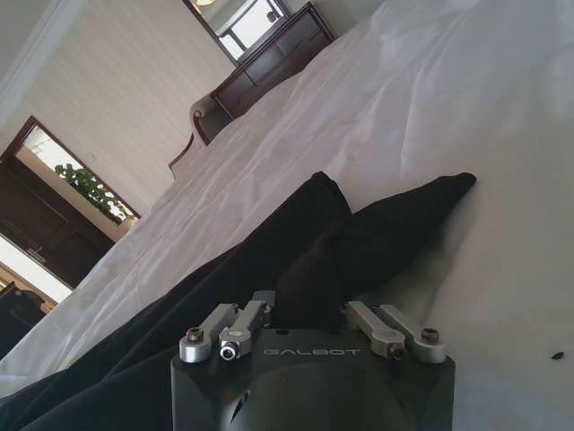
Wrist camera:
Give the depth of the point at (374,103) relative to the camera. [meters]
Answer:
about 0.4 metres
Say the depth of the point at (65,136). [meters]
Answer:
about 4.2 metres
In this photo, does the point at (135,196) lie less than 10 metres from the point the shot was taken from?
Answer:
yep
